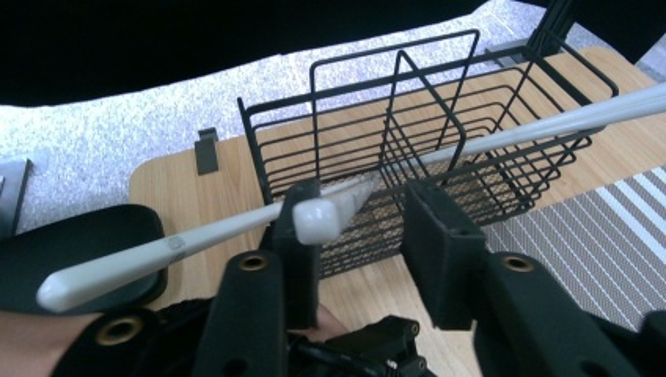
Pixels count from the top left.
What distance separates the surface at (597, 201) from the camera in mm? 311 millimeters
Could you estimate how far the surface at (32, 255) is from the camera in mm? 273 millimeters
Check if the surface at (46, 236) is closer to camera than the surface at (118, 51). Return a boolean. true
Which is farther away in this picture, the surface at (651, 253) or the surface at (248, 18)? the surface at (248, 18)
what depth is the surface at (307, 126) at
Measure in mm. 373 millimeters
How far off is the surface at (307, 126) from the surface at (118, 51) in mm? 899 millimeters
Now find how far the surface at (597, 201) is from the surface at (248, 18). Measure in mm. 998 millimeters
